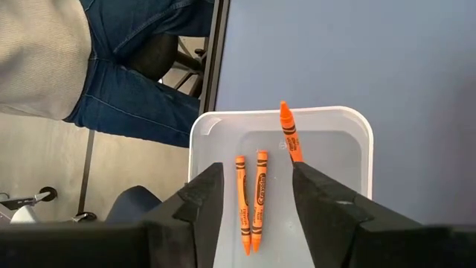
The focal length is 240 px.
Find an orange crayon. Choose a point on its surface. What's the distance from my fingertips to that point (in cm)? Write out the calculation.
Where the fingertips would meet: pixel (259, 173), depth ≈ 10.9 cm
Orange crayon: pixel (256, 229), depth ≈ 21.5 cm
Ahead = object depth - fingertip depth = 21.5 - 10.9 = 10.6 cm
Right of the fingertips ≈ 0.8 cm
Down from the fingertips ≈ 6.8 cm
Straight-line distance = sqrt(ahead^2 + right^2 + down^2) = sqrt(10.6^2 + 0.8^2 + 6.8^2) = 12.6 cm
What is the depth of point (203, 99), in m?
0.267
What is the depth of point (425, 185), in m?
0.166
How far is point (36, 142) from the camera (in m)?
2.182
